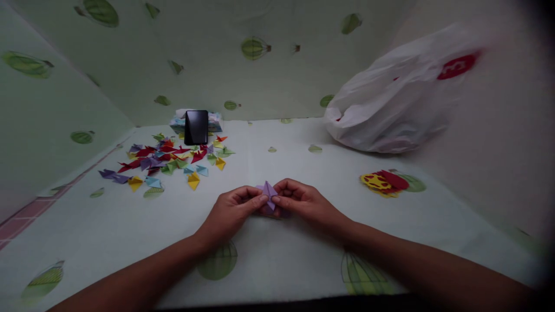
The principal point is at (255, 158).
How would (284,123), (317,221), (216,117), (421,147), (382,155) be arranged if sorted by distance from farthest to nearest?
(284,123) > (216,117) > (382,155) > (421,147) > (317,221)

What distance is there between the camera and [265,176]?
35.1 centimetres

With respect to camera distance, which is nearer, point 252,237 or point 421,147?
point 252,237

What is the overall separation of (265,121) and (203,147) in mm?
308

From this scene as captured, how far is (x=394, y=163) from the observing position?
370 mm

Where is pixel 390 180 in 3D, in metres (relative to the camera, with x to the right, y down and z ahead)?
(0.319, 0.069, 0.320)

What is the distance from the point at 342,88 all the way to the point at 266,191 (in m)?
0.417

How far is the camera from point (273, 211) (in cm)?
23.0

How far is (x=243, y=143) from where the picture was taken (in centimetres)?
45.9

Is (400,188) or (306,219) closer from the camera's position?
(306,219)

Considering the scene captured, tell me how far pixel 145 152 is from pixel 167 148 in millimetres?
64

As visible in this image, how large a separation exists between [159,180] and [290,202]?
1.087 ft

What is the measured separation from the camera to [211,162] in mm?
394

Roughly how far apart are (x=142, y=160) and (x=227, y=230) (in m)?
0.363

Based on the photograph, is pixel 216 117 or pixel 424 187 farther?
pixel 216 117

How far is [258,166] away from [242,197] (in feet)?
0.515

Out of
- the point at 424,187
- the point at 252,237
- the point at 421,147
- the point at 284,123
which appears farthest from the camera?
the point at 284,123

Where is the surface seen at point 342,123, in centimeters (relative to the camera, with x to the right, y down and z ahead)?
(22.7, -12.4, 35.5)

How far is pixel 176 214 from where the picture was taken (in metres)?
0.269

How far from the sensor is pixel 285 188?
24.2 centimetres

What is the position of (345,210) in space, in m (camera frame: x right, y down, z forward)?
(0.185, 0.144, 0.281)

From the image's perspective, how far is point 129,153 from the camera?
0.417 m

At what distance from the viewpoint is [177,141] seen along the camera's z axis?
489mm
